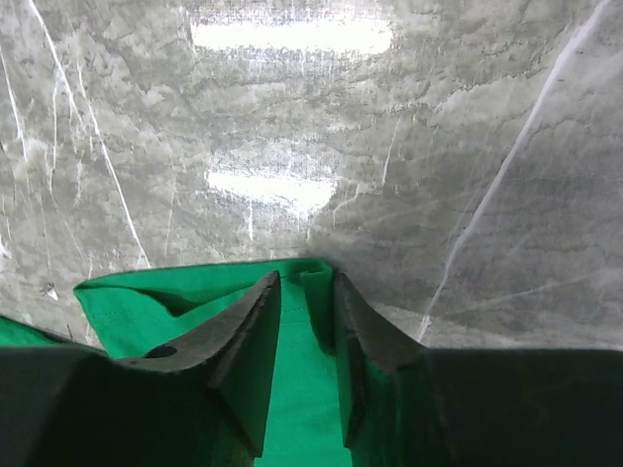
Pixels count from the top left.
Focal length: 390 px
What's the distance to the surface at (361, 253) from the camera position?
14.2 centimetres.
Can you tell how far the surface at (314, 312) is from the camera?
15.3 centimetres or so.
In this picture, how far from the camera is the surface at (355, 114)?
Roughly 12.0 centimetres.
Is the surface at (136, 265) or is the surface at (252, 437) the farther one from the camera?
the surface at (136, 265)
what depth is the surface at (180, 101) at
I'd say 14.2 centimetres.
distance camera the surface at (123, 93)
Roughly 15.0 centimetres.
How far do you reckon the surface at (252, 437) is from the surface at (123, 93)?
Approximately 13.1 centimetres.
